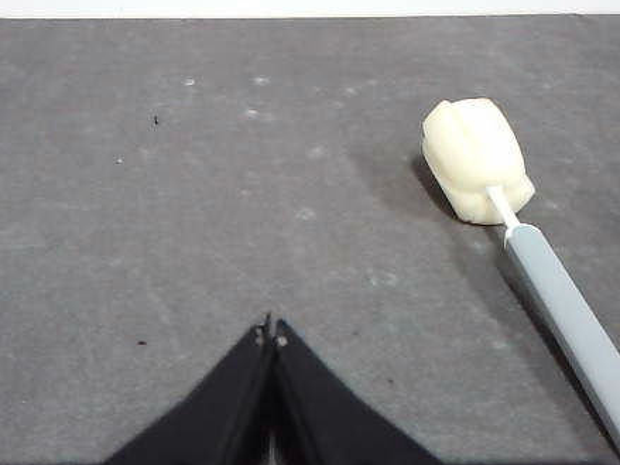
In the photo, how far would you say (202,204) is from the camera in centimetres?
39.1

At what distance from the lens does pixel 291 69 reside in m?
0.592

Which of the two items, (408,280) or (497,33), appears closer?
(408,280)

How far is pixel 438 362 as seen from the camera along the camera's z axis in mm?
296

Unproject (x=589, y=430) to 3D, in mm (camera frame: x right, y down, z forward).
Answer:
(113, 80, 272)

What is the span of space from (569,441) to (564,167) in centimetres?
24.5

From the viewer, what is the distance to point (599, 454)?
0.263 m

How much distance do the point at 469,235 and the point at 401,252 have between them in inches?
1.84

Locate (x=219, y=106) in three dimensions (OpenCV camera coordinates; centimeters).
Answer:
(-7.3, -10.2, 51.5)

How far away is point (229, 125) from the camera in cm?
48.6

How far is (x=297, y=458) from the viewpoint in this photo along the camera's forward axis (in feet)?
0.307

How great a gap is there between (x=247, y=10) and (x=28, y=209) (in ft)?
1.379

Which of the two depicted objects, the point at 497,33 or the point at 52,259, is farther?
the point at 497,33

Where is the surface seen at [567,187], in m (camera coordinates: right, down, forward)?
(0.170, -0.030, 0.438)

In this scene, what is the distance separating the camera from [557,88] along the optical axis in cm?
58.4

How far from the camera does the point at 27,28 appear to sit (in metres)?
0.647

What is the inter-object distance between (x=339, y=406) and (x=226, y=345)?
0.205 metres

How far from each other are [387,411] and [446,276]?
102mm

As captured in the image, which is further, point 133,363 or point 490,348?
point 490,348

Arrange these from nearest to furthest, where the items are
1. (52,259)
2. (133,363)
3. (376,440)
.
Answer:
(376,440), (133,363), (52,259)

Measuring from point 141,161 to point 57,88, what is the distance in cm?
15.3

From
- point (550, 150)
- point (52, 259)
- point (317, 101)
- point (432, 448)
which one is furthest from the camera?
point (317, 101)

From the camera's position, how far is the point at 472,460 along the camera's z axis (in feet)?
0.837
